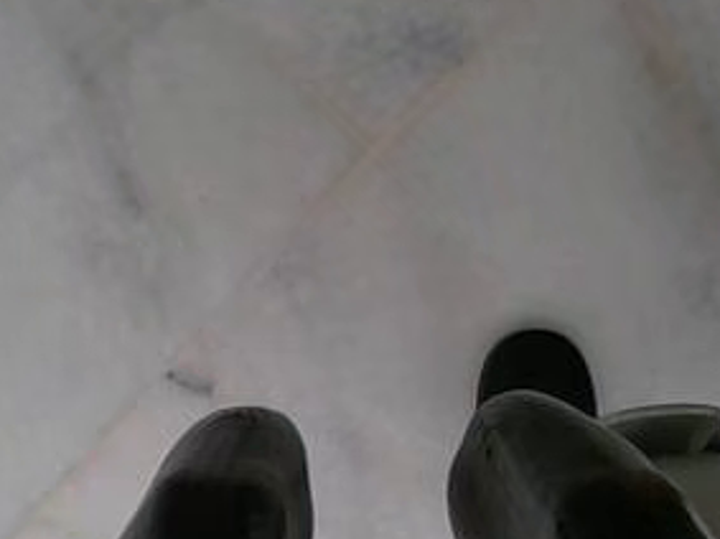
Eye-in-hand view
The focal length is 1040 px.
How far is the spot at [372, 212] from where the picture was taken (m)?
0.660
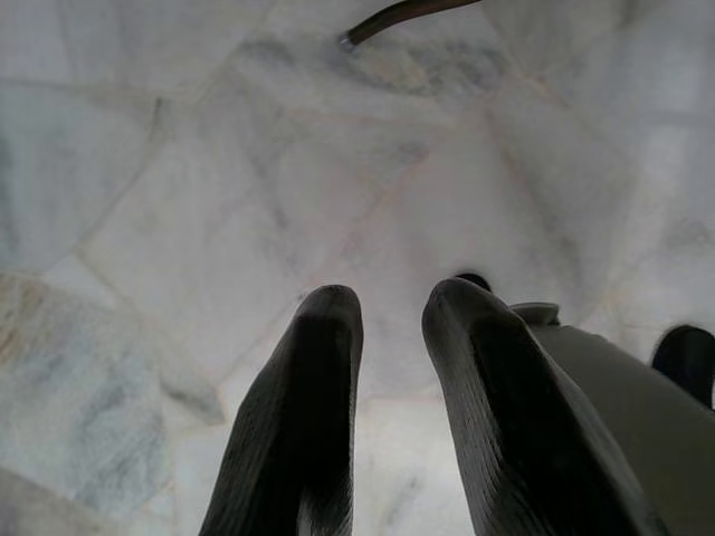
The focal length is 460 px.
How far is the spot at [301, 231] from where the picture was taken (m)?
0.678
